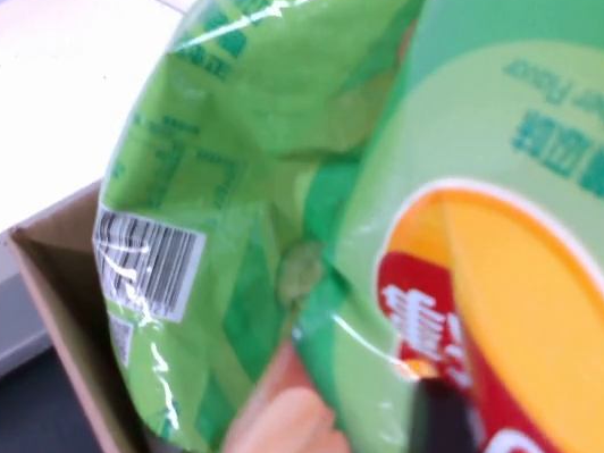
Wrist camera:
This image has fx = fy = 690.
**Question:** Which one is closer up, the spot at (x=504, y=101) or the spot at (x=280, y=56)? Return JSON.
**Answer:** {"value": "spot at (x=504, y=101)"}

**Question:** Camera-to-bag seen at (x=303, y=192) range? Measure in cm. Return JSON.
**Answer:** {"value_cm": 20.8}

**Question:** Where along the depth axis is the spot at (x=378, y=295), counting from the camera? Measure in cm. Return JSON.
**Answer:** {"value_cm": 13.1}

